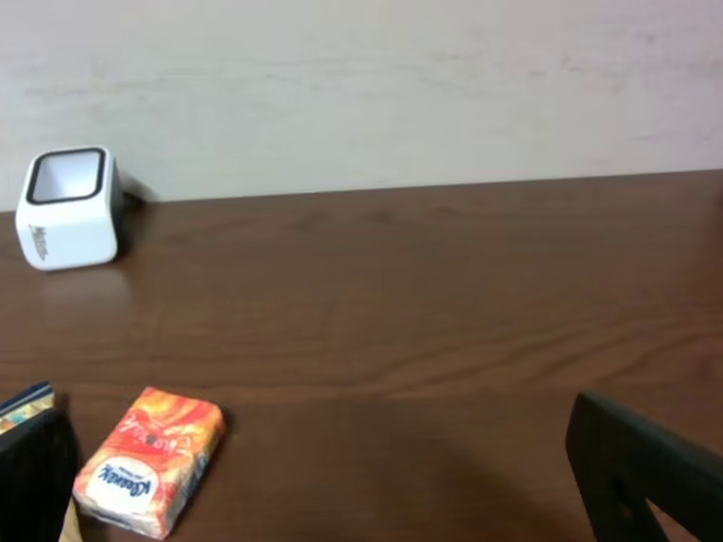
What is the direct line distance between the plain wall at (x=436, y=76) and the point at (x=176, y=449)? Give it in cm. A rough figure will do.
Roughly 47 cm.
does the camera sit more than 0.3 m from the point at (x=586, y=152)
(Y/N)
Y.
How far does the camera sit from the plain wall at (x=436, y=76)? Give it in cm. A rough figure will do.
Roughly 55 cm.
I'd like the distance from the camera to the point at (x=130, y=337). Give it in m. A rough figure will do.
Roughly 0.37 m.
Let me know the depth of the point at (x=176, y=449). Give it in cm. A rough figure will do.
Roughly 25 cm.
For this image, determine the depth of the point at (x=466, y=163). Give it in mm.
Roughly 611 mm.
